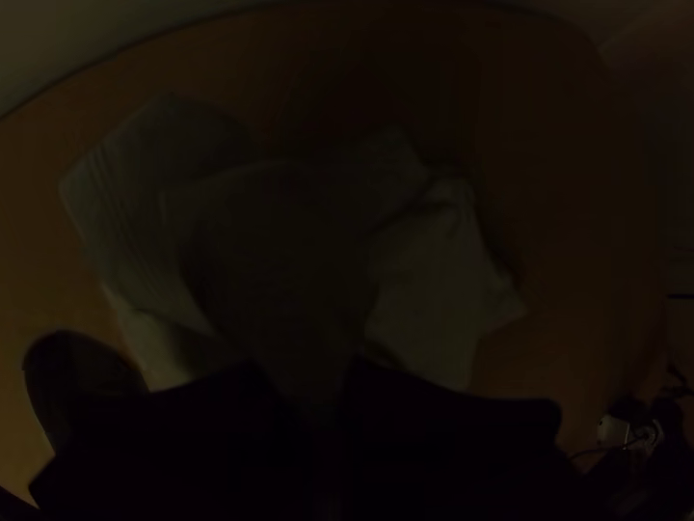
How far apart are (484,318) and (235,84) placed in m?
0.333

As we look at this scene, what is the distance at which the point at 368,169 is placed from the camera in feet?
0.858

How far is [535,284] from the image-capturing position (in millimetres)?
340

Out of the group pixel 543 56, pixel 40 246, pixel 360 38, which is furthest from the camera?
pixel 543 56

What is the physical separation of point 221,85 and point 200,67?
36 mm

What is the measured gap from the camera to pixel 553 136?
36.5 centimetres

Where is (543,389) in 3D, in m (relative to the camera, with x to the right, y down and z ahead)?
(0.249, 0.157, 0.341)

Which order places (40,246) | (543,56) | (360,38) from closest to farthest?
(40,246), (360,38), (543,56)

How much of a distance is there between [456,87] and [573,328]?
13.01 inches

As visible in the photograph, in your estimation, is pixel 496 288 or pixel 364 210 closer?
pixel 364 210

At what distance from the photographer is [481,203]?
1.072ft

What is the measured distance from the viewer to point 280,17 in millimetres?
295

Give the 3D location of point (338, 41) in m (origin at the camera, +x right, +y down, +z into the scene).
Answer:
(-0.003, -0.239, 0.306)

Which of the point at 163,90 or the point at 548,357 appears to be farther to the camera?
the point at 548,357

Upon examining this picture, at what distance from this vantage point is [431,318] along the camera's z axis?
0.263m

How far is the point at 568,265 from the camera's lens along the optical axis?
35.6 centimetres

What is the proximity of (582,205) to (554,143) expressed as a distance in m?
0.093

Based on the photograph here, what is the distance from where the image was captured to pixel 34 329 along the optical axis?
0.220m

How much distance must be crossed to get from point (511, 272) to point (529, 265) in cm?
3.2

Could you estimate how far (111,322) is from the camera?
24.2 cm

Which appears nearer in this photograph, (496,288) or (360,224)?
(360,224)

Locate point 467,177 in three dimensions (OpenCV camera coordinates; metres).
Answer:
(0.126, -0.086, 0.325)

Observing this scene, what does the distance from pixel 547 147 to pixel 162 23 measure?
0.490 m
